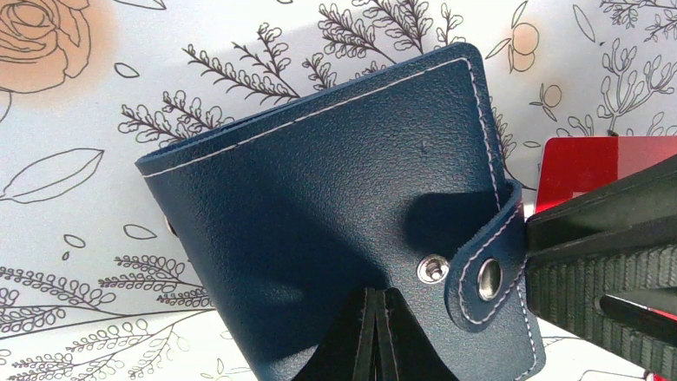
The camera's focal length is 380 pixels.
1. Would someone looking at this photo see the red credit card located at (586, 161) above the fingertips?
yes
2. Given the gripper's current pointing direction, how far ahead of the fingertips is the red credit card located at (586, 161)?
4.4 cm
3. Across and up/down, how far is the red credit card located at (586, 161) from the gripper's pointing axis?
7.0 cm to the right / 2.1 cm up
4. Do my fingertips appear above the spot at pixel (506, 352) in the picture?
yes
